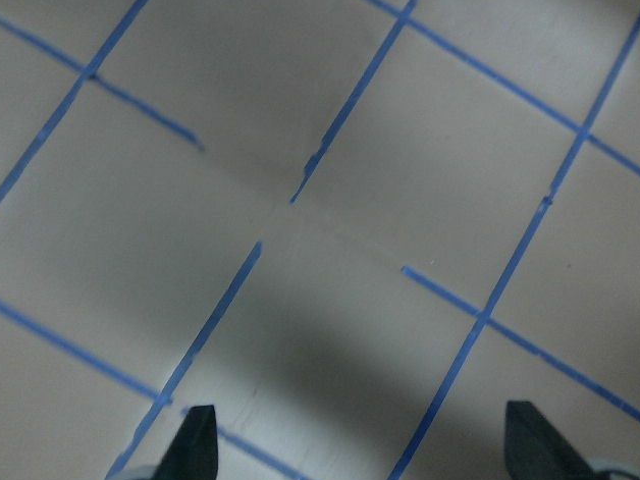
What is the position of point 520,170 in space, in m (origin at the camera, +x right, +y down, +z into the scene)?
(0.222, -0.077, 0.525)

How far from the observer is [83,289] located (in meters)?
0.460

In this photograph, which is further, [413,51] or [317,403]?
[413,51]

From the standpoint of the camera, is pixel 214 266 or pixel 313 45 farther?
pixel 313 45

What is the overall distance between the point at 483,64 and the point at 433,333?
12.00 inches

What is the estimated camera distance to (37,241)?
18.06 inches

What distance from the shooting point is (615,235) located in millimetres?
531

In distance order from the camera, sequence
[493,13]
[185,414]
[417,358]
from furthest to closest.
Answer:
[493,13] → [417,358] → [185,414]

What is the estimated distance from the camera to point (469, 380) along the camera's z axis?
0.496m

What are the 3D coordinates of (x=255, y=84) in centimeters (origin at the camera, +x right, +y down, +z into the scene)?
(-6.8, -16.4, 49.9)

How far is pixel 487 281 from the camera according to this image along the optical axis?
20.01 inches

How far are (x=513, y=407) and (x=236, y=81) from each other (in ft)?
1.449

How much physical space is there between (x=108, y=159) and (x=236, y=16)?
202 millimetres

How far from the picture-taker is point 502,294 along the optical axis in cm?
50.9

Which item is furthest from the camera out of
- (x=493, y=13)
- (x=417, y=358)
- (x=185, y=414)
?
(x=493, y=13)

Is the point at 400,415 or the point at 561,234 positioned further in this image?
the point at 561,234

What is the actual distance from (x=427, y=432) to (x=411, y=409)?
0.097 ft

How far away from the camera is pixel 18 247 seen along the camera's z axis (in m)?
0.456

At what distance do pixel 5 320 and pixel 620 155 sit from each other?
674mm

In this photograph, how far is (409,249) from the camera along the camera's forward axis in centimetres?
50.2

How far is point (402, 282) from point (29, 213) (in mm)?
378

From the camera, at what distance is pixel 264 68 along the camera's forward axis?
50.2 cm

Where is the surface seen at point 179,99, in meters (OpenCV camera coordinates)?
(-0.144, -0.145, 0.488)
